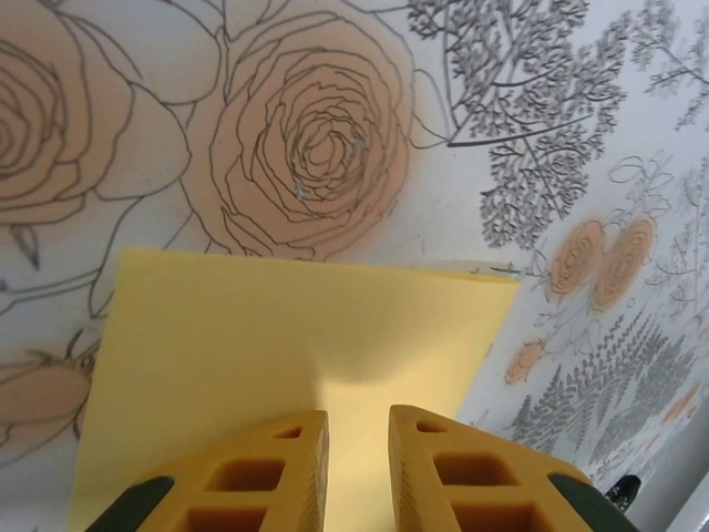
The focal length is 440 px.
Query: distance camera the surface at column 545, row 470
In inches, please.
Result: 2.5
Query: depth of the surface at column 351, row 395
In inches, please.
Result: 4.0
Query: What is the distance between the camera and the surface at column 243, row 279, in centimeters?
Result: 7.1
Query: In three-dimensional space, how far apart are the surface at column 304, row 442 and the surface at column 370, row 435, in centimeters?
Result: 4.4
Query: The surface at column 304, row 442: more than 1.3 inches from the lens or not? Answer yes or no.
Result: Yes.
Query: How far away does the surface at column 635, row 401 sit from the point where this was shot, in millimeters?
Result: 288
